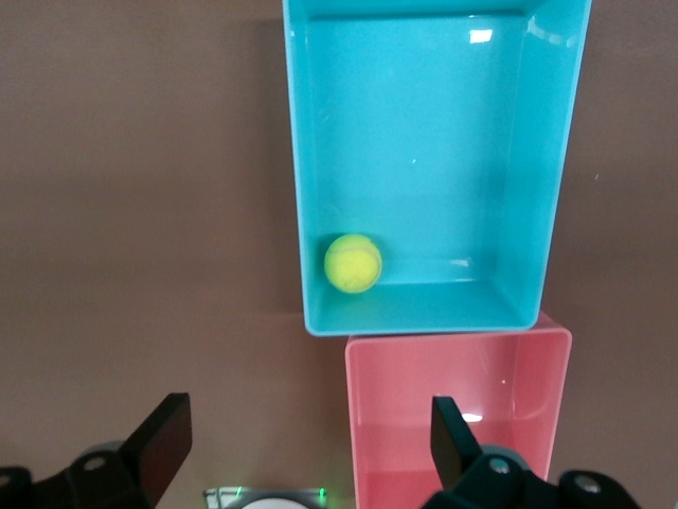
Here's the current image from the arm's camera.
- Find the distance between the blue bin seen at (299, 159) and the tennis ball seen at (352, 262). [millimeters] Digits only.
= 135
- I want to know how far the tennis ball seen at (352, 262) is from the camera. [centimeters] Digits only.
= 44.4
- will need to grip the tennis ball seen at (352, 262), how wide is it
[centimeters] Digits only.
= 6.6
